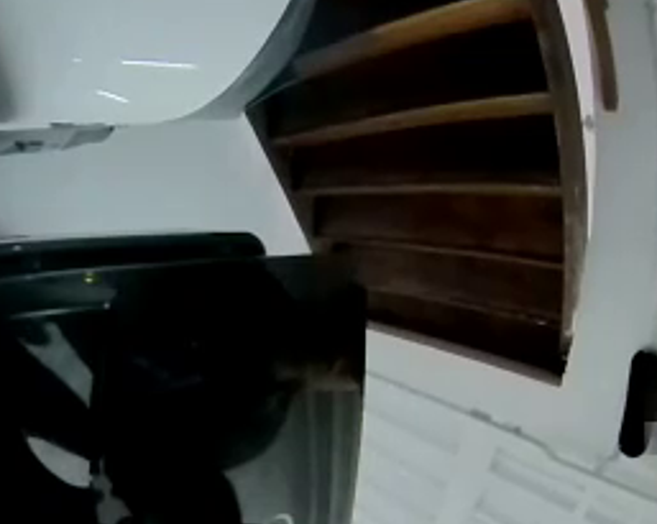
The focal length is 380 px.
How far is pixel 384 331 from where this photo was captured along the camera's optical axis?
203.3 cm

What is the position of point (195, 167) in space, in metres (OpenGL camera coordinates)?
(-0.553, 0.428, -1.624)

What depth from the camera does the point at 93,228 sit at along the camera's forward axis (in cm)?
135.6

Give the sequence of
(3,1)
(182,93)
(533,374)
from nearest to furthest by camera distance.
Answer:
(3,1)
(182,93)
(533,374)

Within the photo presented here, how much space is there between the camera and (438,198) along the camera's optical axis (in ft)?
5.273

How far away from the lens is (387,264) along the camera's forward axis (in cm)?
195.7

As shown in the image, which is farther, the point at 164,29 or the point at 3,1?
the point at 164,29

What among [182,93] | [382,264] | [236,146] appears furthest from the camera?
[382,264]

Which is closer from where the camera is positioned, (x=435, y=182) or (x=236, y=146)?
(x=435, y=182)

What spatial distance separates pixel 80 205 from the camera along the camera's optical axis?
1.305m

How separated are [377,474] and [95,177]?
229.5cm

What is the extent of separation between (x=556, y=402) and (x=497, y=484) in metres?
0.663

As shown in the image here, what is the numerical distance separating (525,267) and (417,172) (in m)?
0.532

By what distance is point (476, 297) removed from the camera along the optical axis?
1653 millimetres

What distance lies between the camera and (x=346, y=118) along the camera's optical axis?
1.510m

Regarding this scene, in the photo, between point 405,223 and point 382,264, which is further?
point 382,264

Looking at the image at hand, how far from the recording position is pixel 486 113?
124.1 centimetres

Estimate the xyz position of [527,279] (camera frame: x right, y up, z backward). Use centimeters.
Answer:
(76.0, -4.8, -150.6)

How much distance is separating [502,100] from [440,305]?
1.038m

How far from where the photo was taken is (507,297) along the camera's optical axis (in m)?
1.565

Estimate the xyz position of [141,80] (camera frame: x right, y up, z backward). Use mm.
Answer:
(-159, 175, -322)

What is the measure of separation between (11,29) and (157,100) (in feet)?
0.538

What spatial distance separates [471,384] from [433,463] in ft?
2.263
